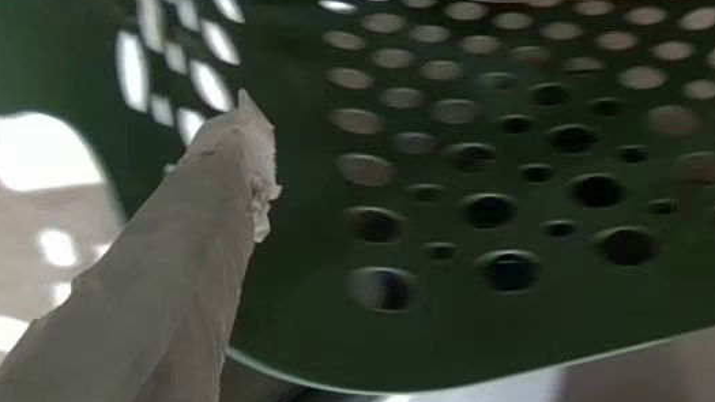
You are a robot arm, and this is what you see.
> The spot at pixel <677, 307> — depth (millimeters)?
254
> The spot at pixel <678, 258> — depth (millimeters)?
269
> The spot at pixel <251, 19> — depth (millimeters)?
361
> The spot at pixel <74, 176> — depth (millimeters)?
563
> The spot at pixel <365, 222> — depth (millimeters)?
299
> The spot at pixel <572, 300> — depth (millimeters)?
264
